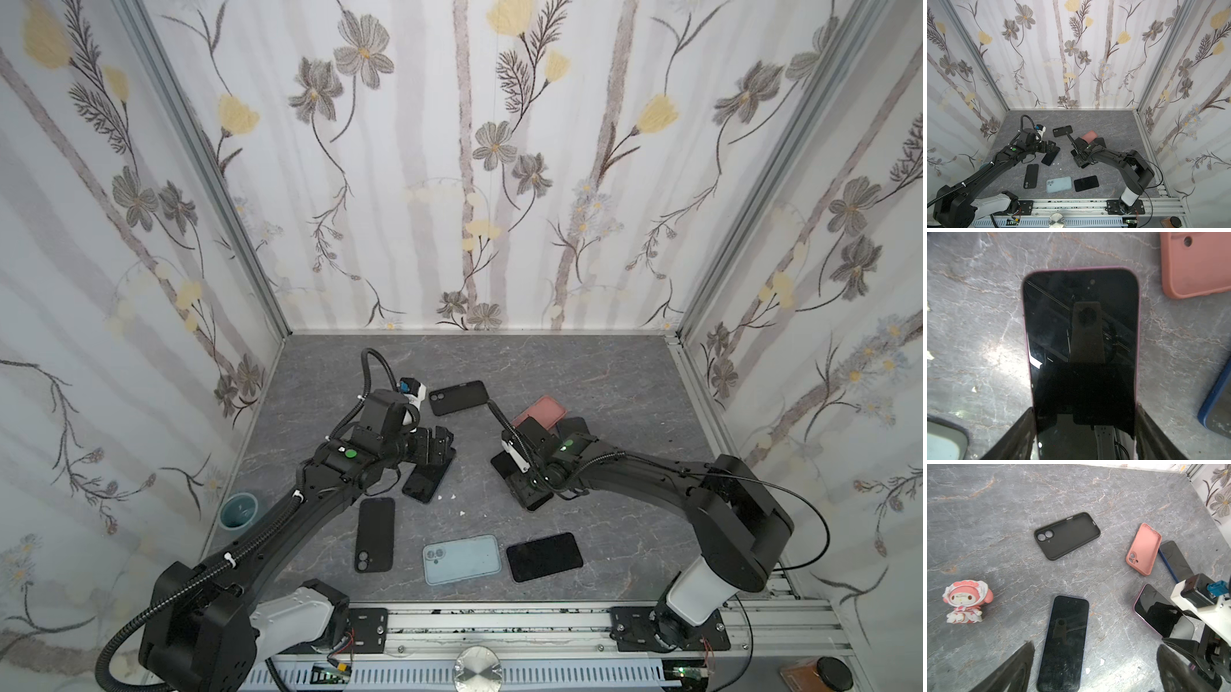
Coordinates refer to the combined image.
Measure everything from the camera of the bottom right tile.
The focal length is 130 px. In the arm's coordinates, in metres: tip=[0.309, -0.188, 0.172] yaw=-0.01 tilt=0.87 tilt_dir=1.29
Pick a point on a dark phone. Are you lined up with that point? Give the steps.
Dark phone: pixel (1064, 641)
Where the gripper would land if lowered vertically: (1068, 637)
Gap right in the image ~ -0.006 m
Gap up in the image ~ -0.007 m
Image right, in the arm's axes = (cos(yaw), sin(yaw)) = (cos(-0.01), sin(-0.01)) = (1.000, -0.010)
Image up, in the arm's axes = (-sin(yaw), cos(yaw)) = (0.010, 1.000)
Move = gap right * image right + gap up * image up = -0.006 * (1.000, -0.010) + (-0.007) * (0.010, 1.000) = (-0.006, -0.007) m
Goal = tip + move = (0.309, -0.188) + (-0.006, -0.007) = (0.303, -0.195) m
Distance to move = sqrt((-0.006)**2 + (-0.007)**2) = 0.009 m
Lined up (within 0.02 m)? 0.009 < 0.02, so yes
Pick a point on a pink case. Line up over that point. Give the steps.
Pink case: pixel (1143, 548)
Where the gripper would land if lowered vertically: (1068, 637)
Gap right in the image ~ 0.197 m
Gap up in the image ~ 0.209 m
Image right, in the arm's axes = (cos(yaw), sin(yaw)) = (cos(-0.01), sin(-0.01)) = (1.000, -0.010)
Image up, in the arm's axes = (-sin(yaw), cos(yaw)) = (0.010, 1.000)
Move = gap right * image right + gap up * image up = 0.197 * (1.000, -0.010) + 0.209 * (0.010, 1.000) = (0.199, 0.207) m
Goal = tip + move = (0.309, -0.188) + (0.199, 0.207) = (0.508, 0.019) m
Distance to move = sqrt(0.199**2 + 0.207**2) = 0.287 m
Lined up to begin with (within 0.02 m)? 0.287 >= 0.02, so no
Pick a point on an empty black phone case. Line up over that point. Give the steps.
Empty black phone case: pixel (1066, 535)
Where the gripper would land if lowered vertically: (1068, 637)
Gap right in the image ~ -0.016 m
Gap up in the image ~ 0.206 m
Image right, in the arm's axes = (cos(yaw), sin(yaw)) = (cos(-0.01), sin(-0.01)) = (1.000, -0.010)
Image up, in the arm's axes = (-sin(yaw), cos(yaw)) = (0.010, 1.000)
Move = gap right * image right + gap up * image up = -0.016 * (1.000, -0.010) + 0.206 * (0.010, 1.000) = (-0.014, 0.206) m
Goal = tip + move = (0.309, -0.188) + (-0.014, 0.206) = (0.295, 0.018) m
Distance to move = sqrt((-0.014)**2 + 0.206**2) = 0.206 m
Lined up to begin with (within 0.02 m)? 0.206 >= 0.02, so no
